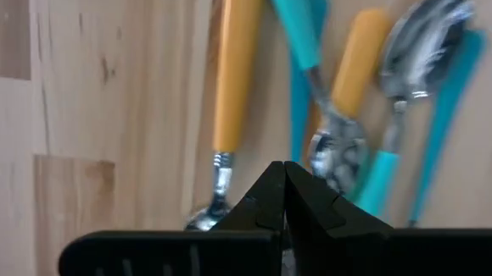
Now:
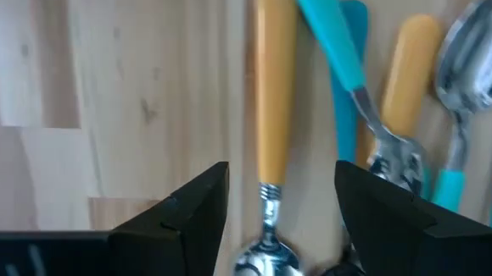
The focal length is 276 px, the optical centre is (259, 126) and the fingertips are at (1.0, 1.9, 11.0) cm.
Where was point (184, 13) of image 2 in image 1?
out of view
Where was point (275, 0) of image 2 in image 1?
out of view
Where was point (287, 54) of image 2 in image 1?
[250, 27]
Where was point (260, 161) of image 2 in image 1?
[217, 130]
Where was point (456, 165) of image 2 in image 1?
[391, 148]
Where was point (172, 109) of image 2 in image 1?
[133, 70]
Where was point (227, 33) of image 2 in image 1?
[195, 0]
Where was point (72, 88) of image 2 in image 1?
[26, 36]
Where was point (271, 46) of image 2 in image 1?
[235, 21]
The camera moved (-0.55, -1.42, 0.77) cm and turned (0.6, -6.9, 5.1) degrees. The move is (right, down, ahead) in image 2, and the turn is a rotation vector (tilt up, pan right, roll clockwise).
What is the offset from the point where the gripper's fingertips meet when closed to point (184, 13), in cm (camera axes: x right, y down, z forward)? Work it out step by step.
Same point in image 1: out of view, so can't triangulate
Depth by eye ≈ 13.7 cm
Right of the camera = (x - centre x) × depth / focal length = (184 - 259) × 13.7 / 276 = -3.7 cm
Down from the camera = (y - centre y) × depth / focal length = (13 - 126) × 13.7 / 276 = -5.6 cm
Offset = (right, down, depth) - fingertips = (-3.7, -5.6, 13.7) - (1.0, 1.9, 11.0) = (-4.7, -7.5, 2.7) cm
Is that point where the fingertips would close? no
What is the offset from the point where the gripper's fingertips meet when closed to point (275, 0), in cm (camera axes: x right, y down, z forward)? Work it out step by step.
Same point in image 1: out of view, so can't triangulate
Depth by eye ≈ 12.6 cm
Right of the camera = (x - centre x) × depth / focal length = (275 - 259) × 12.6 / 276 = 0.7 cm
Down from the camera = (y - centre y) × depth / focal length = (0 - 126) × 12.6 / 276 = -5.8 cm
Offset = (right, down, depth) - fingertips = (0.7, -5.8, 12.6) - (1.0, 1.9, 11.0) = (-0.3, -7.7, 1.6) cm
Is that point where the fingertips would close? no
